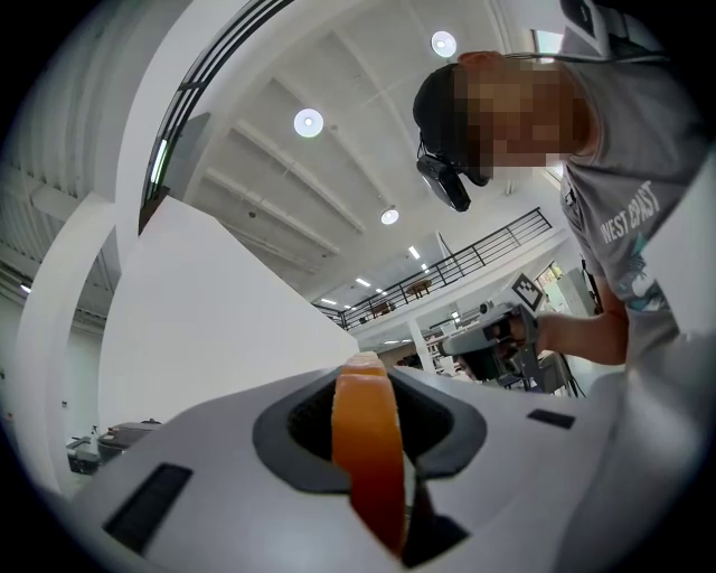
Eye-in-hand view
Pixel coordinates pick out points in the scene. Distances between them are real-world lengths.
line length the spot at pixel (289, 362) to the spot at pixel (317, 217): 4.89 m
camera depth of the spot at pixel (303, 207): 5.10 m
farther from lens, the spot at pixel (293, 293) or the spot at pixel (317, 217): The spot at pixel (317, 217)
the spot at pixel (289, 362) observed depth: 2.22 m
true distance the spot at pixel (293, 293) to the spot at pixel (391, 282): 6.56 m
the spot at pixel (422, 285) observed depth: 5.31 m
